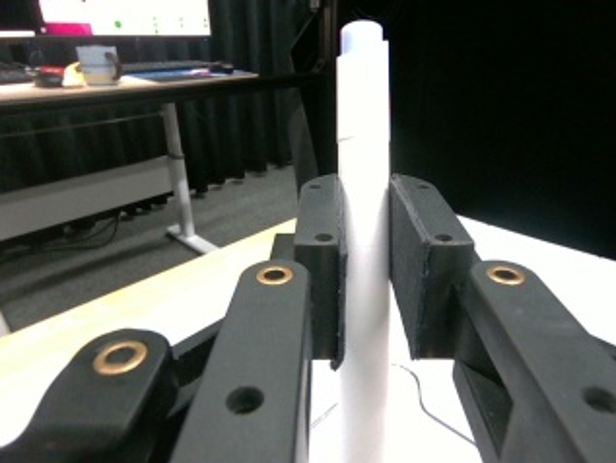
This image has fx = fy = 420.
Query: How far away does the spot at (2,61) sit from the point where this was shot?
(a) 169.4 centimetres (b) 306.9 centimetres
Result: (a) 169.4 centimetres
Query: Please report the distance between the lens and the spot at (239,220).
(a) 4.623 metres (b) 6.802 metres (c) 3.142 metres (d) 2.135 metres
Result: (d) 2.135 metres
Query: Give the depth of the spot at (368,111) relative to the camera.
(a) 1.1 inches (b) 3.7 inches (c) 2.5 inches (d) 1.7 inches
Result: (b) 3.7 inches
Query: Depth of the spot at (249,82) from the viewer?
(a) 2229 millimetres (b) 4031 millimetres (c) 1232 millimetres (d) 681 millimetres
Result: (c) 1232 millimetres
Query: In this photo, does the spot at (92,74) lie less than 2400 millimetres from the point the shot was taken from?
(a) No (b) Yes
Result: (b) Yes
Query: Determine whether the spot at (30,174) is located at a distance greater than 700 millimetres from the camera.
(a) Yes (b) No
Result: (a) Yes
